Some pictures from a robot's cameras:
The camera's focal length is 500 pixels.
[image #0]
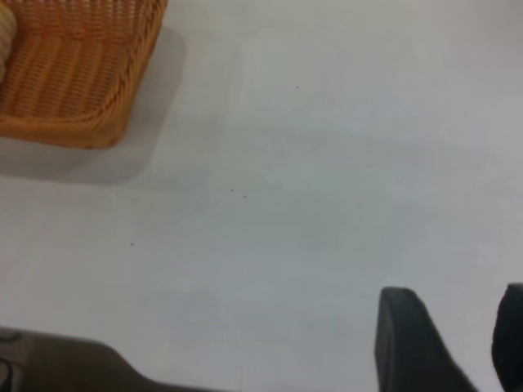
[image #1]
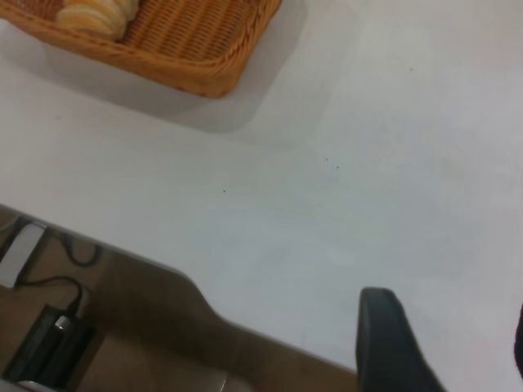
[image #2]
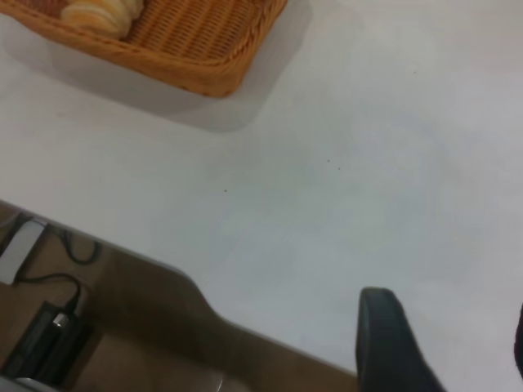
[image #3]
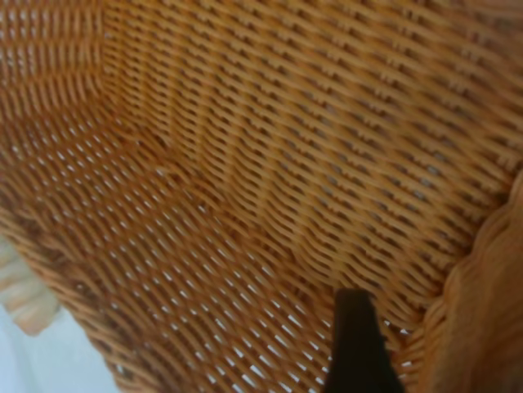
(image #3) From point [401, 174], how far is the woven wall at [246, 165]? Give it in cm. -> 7.6 centimeters
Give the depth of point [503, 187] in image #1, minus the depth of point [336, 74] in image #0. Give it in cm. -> -7.2 centimeters
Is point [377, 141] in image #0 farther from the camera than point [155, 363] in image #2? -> No
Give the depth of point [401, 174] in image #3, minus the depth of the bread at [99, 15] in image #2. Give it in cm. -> -28.8 centimeters
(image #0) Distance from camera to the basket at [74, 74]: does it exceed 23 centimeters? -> Yes
